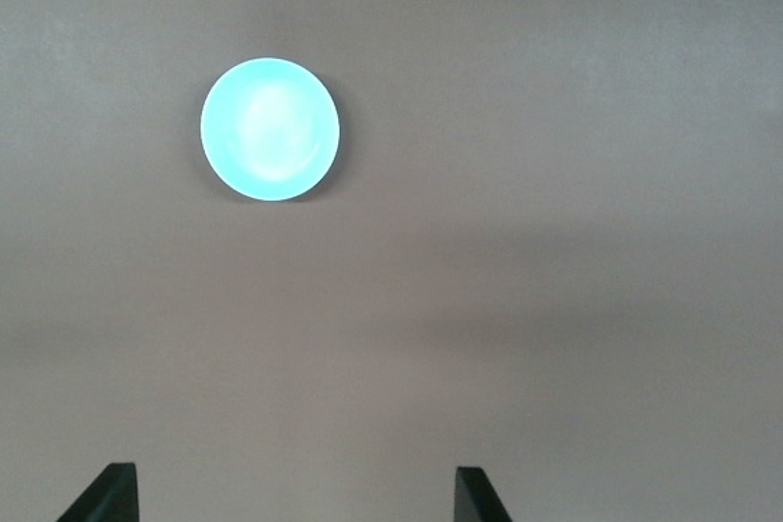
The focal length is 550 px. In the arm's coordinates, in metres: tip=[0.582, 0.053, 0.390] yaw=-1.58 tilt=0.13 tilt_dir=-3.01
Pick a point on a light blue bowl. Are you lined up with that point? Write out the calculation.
Light blue bowl: at (270, 125)
Spot straight below the gripper: (315, 246)
Offset right in the image ≈ -0.039 m
Offset up in the image ≈ 0.118 m
Image right, in the arm's axes = (cos(yaw), sin(yaw)) = (cos(-1.58), sin(-1.58)) = (-0.009, -1.000)
Image up, in the arm's axes = (-sin(yaw), cos(yaw)) = (1.000, -0.009)
Move = offset right × image right + offset up × image up = -0.039 × (-0.009, -1.000) + 0.118 × (1.000, -0.009) = (0.118, 0.038) m
New position = tip + move = (0.582, 0.053) + (0.118, 0.038) = (0.700, 0.091) m
Length of the move = √(0.118² + 0.038²) = 0.124 m
Lined up (within 0.02 m)? 0.124 ≥ 0.02, so no
